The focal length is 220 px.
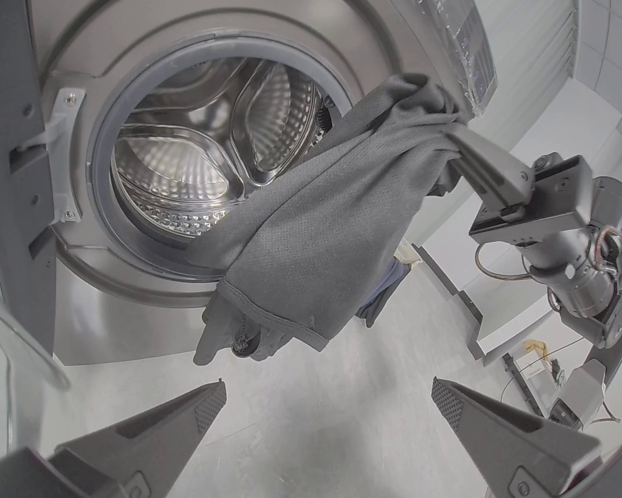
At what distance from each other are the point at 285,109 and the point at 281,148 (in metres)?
0.104

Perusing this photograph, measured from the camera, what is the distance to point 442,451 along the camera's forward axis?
0.594 m

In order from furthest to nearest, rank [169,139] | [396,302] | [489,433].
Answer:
[396,302] > [169,139] > [489,433]

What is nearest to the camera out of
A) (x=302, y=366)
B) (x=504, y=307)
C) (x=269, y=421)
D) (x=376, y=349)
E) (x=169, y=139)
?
(x=169, y=139)

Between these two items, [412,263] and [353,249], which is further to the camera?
[412,263]

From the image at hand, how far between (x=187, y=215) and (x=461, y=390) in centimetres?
58.2

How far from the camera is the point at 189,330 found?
40.3 centimetres

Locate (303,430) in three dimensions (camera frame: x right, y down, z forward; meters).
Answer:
(-0.026, 0.484, 0.476)

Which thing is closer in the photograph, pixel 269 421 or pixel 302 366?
pixel 269 421

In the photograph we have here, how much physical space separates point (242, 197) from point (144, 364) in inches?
19.37

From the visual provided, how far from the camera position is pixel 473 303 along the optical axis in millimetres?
2111

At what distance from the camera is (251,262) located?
0.149 meters

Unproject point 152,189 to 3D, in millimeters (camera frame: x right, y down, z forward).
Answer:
(-342, -135, 417)

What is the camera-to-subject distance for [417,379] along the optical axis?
867mm

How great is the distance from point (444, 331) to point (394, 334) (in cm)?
70.7

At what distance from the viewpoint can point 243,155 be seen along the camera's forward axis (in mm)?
514

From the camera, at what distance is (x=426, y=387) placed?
33.58 inches

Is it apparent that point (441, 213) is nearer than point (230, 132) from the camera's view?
No

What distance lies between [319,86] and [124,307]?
1.270 ft

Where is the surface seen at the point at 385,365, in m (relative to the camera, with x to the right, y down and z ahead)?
(0.313, 0.491, 0.827)

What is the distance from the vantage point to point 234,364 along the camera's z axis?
53.0 cm

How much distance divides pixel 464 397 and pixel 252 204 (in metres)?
0.151

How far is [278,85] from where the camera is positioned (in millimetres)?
423
